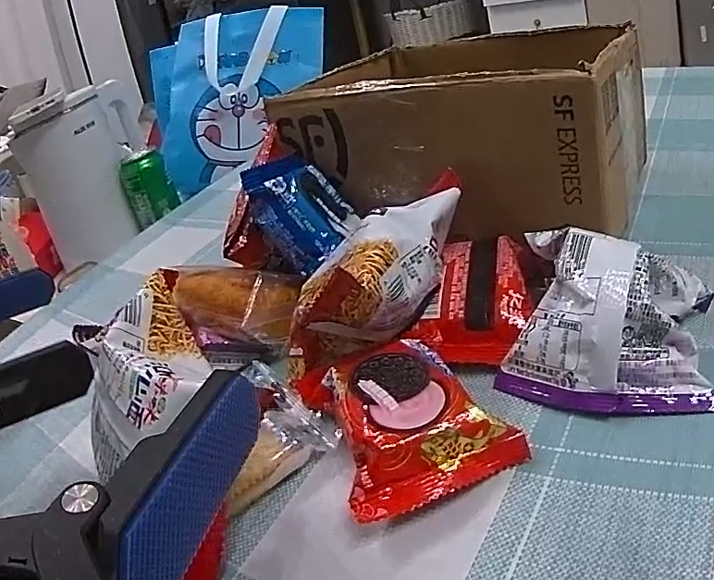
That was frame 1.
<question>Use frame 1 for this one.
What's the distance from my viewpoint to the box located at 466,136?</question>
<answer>~25.4 cm</answer>
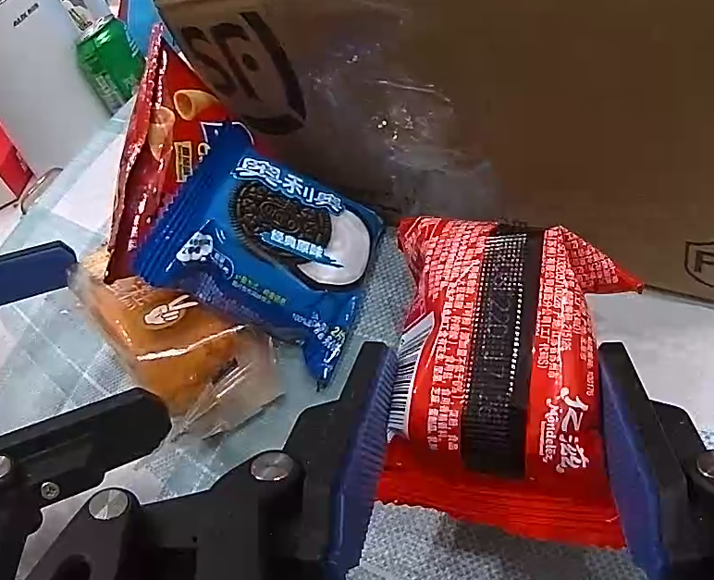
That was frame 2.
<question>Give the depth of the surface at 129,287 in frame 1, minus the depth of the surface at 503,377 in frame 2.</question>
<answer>31.7 cm</answer>
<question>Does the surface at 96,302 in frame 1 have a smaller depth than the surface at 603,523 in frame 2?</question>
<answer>Nope</answer>
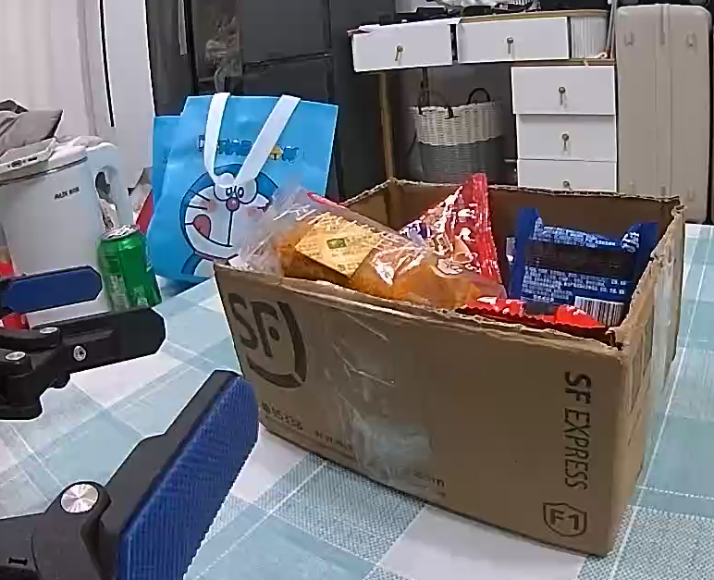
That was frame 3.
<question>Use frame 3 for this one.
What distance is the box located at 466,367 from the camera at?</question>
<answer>~19.3 cm</answer>
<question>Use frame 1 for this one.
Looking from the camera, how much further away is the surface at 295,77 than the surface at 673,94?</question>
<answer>~27.8 cm</answer>
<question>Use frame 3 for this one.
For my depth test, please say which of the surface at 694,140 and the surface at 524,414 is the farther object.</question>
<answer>The surface at 694,140</answer>
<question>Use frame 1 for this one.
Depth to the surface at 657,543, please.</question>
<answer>~14.8 cm</answer>
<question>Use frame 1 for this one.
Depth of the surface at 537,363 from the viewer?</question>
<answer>~21.5 cm</answer>
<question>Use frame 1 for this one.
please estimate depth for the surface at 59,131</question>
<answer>~64.5 cm</answer>
